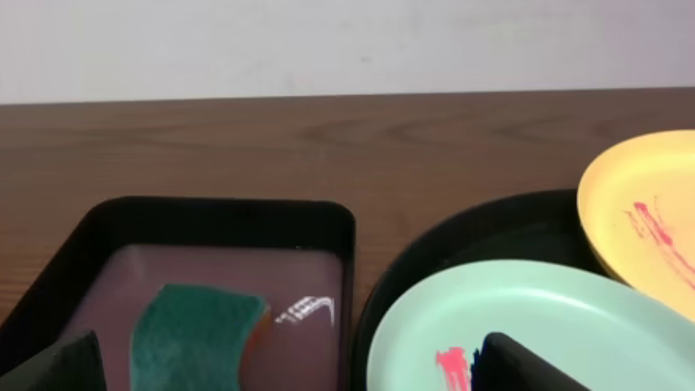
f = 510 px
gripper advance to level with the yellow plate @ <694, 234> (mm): 210
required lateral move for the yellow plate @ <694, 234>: right
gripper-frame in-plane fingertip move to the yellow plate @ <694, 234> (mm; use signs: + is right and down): (264, 106)
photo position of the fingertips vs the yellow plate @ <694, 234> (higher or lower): lower
